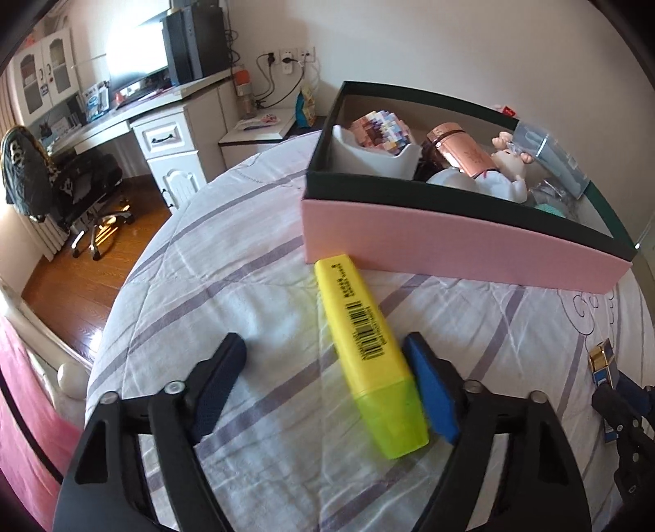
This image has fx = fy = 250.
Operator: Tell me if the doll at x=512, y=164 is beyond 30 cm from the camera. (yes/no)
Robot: No
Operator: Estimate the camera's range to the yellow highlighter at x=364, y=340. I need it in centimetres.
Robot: That's 10.1 cm.
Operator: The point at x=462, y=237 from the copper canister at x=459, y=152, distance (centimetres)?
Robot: Estimated: 8.3 cm.
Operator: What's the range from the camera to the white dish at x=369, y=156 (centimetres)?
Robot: Depth: 12.8 cm.
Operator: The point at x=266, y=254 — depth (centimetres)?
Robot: Around 14.8 cm.
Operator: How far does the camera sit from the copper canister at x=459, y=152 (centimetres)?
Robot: The depth is 14.8 cm.
